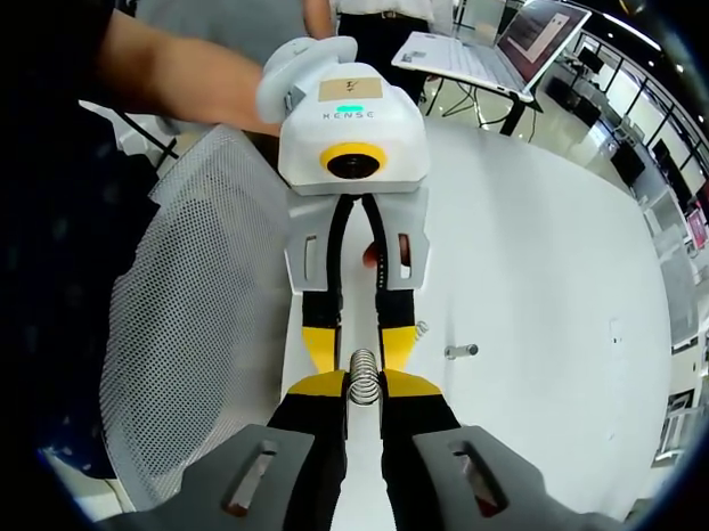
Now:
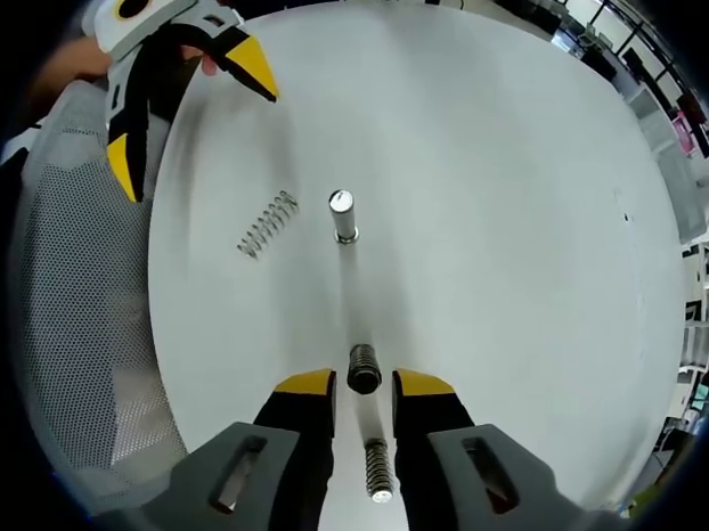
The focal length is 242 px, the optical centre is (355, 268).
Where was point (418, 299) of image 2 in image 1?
[474, 395]
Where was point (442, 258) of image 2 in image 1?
[490, 374]
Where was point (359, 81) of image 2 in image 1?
[463, 237]
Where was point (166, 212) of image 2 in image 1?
hidden
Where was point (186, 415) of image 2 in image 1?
hidden
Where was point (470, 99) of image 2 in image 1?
[527, 261]
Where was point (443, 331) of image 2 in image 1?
[482, 414]
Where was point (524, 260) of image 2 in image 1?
[532, 378]
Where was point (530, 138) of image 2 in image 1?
[557, 292]
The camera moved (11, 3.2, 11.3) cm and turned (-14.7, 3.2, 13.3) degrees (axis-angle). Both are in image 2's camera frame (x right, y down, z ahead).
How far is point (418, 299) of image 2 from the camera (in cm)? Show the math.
Match in image 1: (474, 395)
Lens distortion: too large to triangulate
Depth ~ 15.9 cm
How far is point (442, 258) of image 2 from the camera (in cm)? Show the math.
Match in image 1: (490, 374)
Lens distortion: too large to triangulate
Depth ~ 16.3 cm
